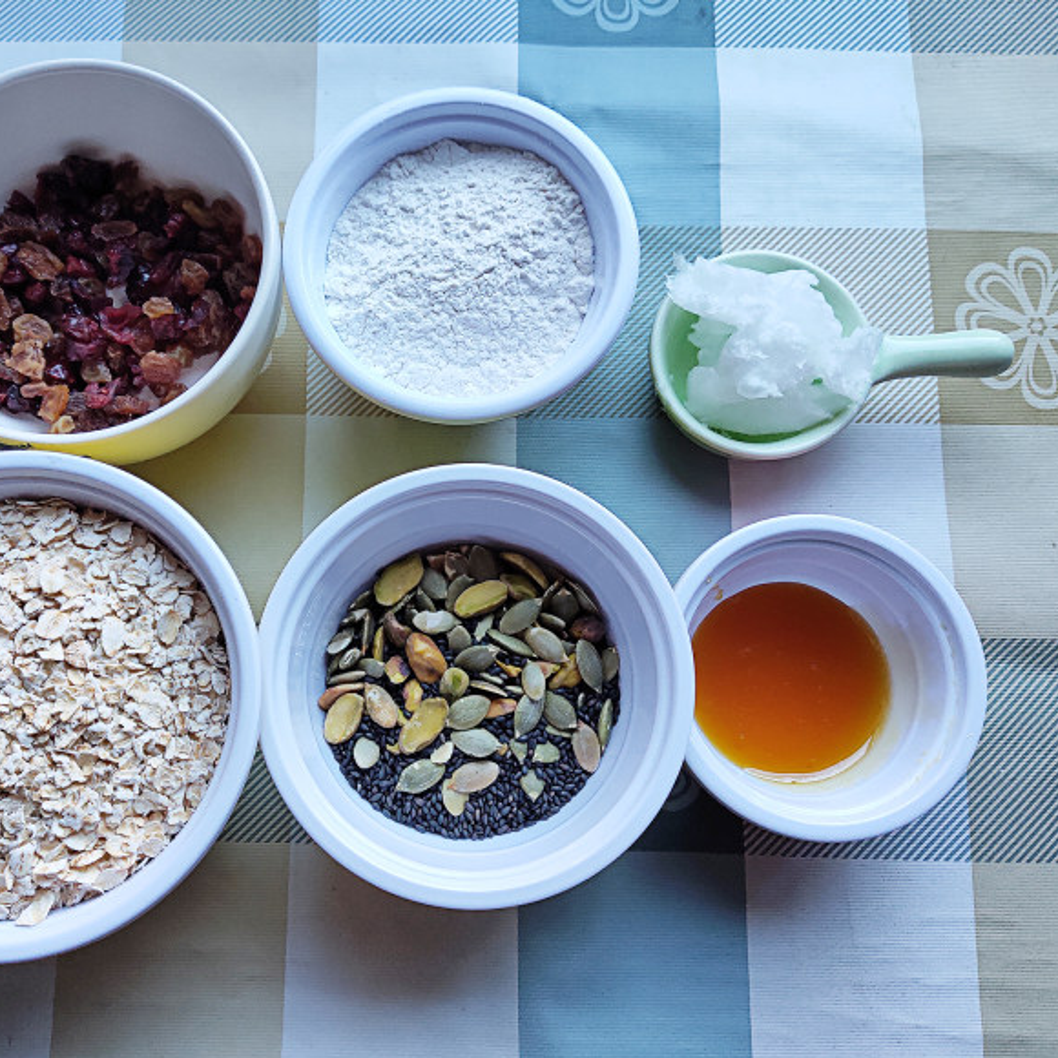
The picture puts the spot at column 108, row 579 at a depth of 383 millimetres.
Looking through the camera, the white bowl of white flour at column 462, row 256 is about 400 millimetres away.
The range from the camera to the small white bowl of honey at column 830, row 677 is 417 millimetres.
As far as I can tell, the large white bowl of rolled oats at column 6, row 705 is 369 millimetres from the camera.
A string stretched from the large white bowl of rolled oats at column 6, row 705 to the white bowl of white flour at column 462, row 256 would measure 165 millimetres.
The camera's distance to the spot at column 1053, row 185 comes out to 449 millimetres.
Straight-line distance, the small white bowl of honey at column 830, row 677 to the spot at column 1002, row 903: 81 millimetres.
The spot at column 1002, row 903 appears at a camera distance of 422 millimetres.
